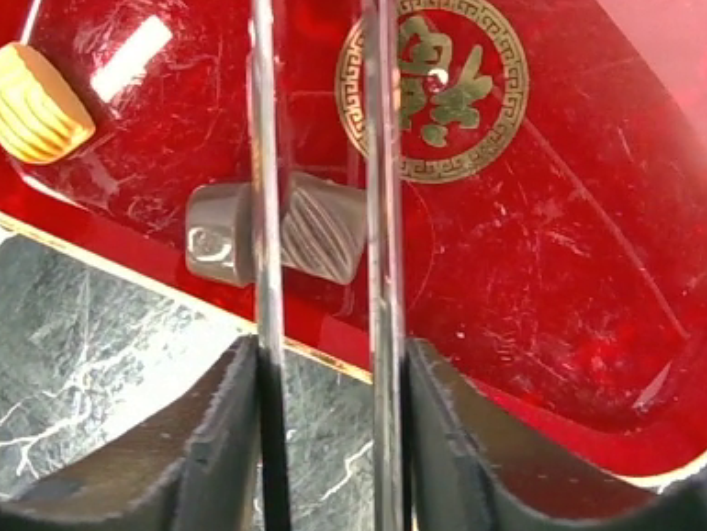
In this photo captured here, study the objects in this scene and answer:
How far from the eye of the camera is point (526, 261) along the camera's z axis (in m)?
0.215

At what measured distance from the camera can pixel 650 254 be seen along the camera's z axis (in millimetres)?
217

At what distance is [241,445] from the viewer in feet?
0.352

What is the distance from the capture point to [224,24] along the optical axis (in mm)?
198

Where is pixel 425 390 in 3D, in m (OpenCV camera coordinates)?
(0.011, 0.020, 0.114)

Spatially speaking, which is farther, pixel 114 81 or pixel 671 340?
pixel 671 340

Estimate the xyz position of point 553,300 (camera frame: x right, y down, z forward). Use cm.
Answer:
(6.0, 1.1, 21.8)

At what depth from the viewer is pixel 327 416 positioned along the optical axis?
0.223 metres

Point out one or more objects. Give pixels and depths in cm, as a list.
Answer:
- tray (627, 180): 21.3 cm
- dark chocolate (325, 226): 19.4 cm

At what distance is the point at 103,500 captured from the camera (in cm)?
7.0

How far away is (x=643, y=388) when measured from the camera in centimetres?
22.5

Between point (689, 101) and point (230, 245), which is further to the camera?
point (689, 101)

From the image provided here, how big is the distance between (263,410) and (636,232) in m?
0.138

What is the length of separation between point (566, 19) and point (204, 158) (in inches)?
4.33

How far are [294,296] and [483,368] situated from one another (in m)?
0.062

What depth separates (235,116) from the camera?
203mm

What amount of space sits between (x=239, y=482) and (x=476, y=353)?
0.126 metres
